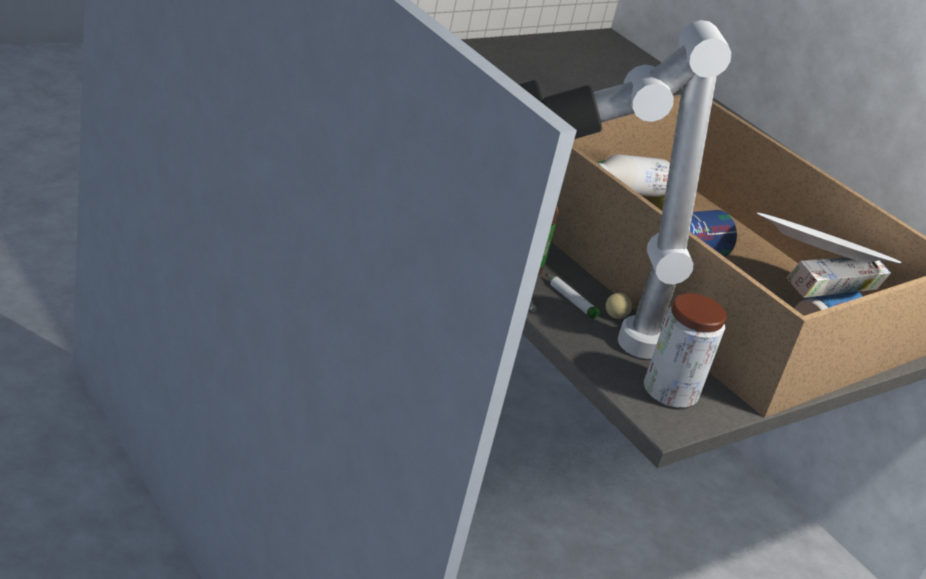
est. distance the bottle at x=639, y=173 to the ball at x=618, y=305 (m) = 0.27
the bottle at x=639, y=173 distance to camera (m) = 2.09
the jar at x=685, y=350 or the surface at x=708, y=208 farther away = surface at x=708, y=208
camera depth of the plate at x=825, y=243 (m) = 1.89
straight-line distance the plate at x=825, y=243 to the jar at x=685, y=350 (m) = 0.32
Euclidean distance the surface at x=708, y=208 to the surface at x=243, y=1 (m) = 0.97
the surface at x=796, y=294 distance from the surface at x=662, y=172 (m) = 0.30
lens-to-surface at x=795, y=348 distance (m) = 1.75
